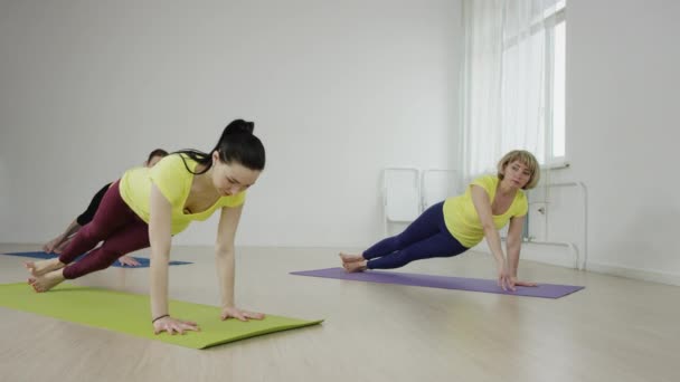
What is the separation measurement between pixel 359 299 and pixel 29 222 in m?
4.93

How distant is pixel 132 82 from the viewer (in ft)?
19.9

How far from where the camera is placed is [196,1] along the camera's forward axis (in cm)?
620

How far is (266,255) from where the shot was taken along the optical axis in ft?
16.2

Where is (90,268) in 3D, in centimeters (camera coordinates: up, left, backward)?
(-32, 104, -229)

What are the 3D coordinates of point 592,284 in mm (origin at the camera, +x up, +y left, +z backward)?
(-531, -1435, -3123)

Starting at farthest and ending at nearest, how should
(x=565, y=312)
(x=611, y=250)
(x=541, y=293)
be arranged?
(x=611, y=250) > (x=541, y=293) > (x=565, y=312)

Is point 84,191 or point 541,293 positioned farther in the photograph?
point 84,191

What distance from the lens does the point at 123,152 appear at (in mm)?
6023

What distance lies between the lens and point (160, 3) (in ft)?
20.2

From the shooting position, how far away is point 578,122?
406cm

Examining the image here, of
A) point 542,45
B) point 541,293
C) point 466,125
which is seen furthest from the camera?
point 466,125

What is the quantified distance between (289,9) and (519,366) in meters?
5.70

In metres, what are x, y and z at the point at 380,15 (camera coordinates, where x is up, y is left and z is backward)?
(2.09, -0.48, -6.50)

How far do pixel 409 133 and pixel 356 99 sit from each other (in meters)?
0.75

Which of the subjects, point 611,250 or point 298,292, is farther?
point 611,250

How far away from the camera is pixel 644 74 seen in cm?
339

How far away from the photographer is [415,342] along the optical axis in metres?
1.61

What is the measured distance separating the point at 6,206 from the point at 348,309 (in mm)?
5303

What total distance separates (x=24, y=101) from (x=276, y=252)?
3.37m

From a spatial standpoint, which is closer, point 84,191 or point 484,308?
point 484,308

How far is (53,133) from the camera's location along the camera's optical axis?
19.7 feet

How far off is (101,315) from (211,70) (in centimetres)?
467
